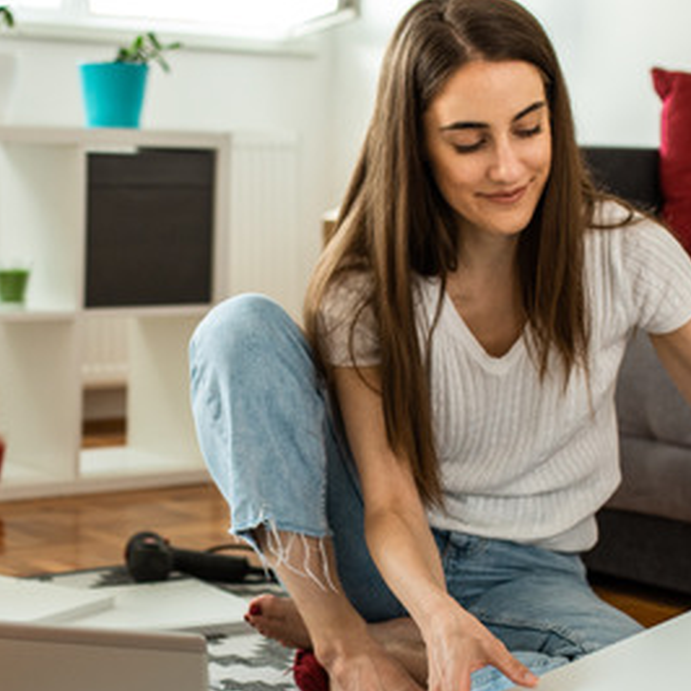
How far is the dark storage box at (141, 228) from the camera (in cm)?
313.1
